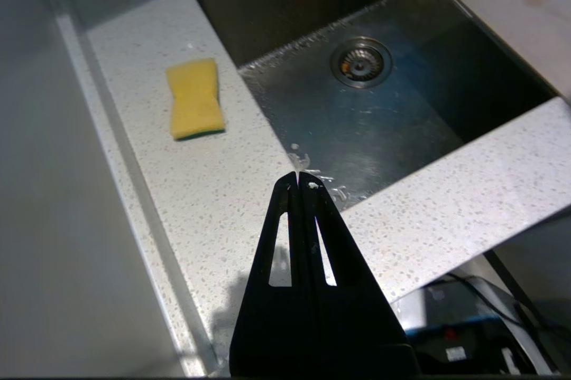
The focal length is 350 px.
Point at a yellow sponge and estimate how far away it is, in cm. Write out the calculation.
Position in the image: (194, 98)
Edges: (172, 102), (218, 95)
Apparent size = sqrt((218 - 172)^2 + (102 - 95)^2) = 47 px
True size ≈ 5.4 cm
Depth = focal length * true size / apparent size = 350 * 5.4 / 47 = 40.2 cm
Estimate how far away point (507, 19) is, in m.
0.409
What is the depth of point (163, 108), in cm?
41.4
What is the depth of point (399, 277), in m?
0.329
